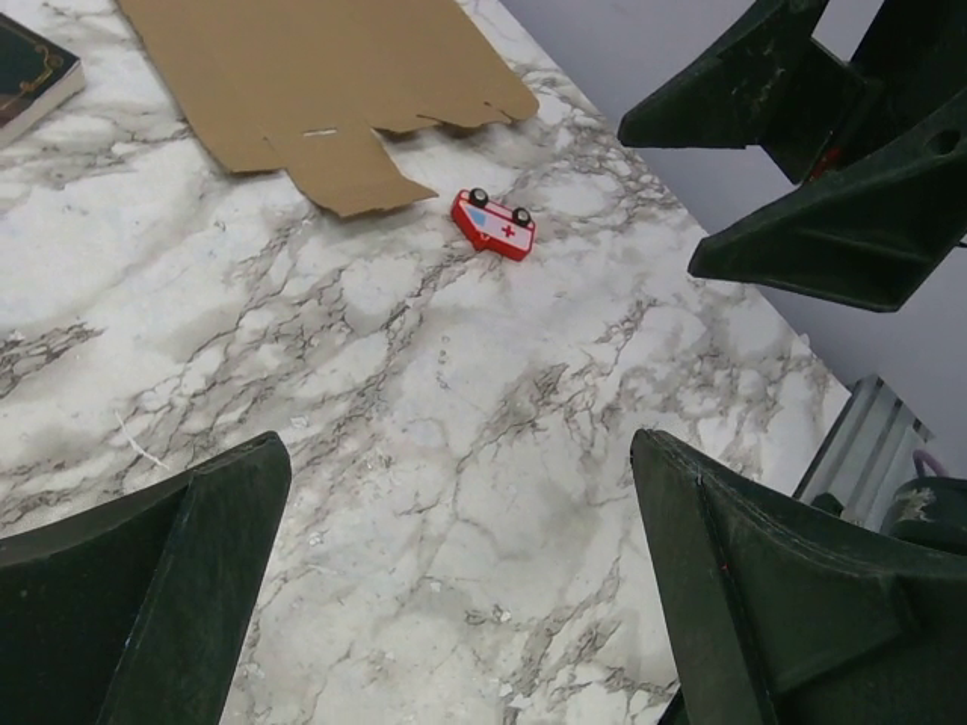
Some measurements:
Input: During a right-to-left gripper sweep in the camera's view, is the book reached after or before the gripper's present spot? Answer in JSON.
Output: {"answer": "after"}
Input: If the book slid a bit leftward in the camera's view, would the room between it and the gripper become larger or smaller? Answer in JSON.
Output: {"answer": "larger"}
